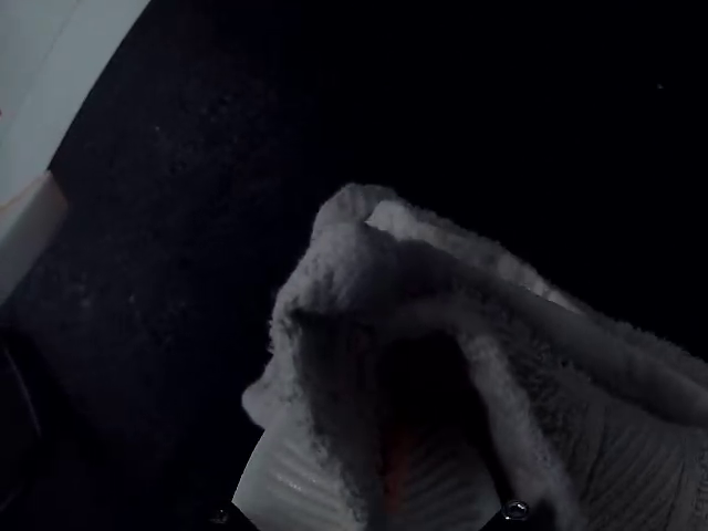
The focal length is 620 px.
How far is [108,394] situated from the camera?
27.8 centimetres

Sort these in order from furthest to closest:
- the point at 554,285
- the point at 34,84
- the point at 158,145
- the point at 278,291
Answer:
the point at 34,84, the point at 158,145, the point at 278,291, the point at 554,285

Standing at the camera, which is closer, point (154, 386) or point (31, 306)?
point (154, 386)

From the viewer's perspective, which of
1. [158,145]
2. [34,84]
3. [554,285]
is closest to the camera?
[554,285]

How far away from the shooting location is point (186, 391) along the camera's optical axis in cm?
24.7

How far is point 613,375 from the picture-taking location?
0.447ft

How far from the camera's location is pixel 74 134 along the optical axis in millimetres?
357

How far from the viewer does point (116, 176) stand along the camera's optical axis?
1.024ft

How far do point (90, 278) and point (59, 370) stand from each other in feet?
0.20

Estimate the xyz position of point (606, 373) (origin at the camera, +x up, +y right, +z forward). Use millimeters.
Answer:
(-24, 60, 137)

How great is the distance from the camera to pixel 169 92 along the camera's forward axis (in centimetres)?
30.1

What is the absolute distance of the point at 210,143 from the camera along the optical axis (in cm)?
27.1

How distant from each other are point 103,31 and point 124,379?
28.6 centimetres

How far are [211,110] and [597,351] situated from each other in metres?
0.21

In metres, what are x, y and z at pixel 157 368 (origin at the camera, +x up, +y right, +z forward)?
(-0.041, -0.092, 0.260)

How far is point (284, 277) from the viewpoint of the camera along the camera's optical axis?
0.23 metres

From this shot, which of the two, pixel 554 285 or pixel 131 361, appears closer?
pixel 554 285

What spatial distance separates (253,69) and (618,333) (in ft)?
0.67

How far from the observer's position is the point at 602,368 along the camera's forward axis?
5.41 inches

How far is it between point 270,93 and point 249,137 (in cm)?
2.2

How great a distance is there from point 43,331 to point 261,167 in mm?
192

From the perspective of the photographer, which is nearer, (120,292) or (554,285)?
(554,285)

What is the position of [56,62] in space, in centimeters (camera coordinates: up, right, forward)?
(18.9, -26.8, 44.1)
